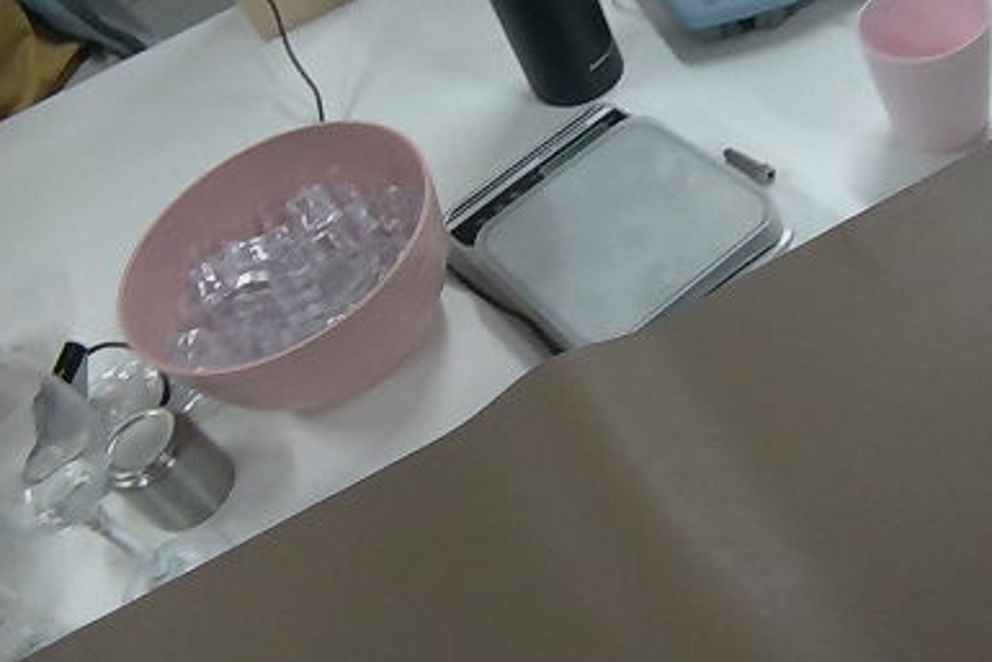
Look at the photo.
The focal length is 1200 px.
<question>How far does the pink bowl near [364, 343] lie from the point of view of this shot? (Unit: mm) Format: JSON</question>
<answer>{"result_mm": 632}</answer>
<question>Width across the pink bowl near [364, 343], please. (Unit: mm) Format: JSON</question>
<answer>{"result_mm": 189}</answer>
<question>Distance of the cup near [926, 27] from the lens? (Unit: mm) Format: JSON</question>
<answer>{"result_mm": 687}</answer>
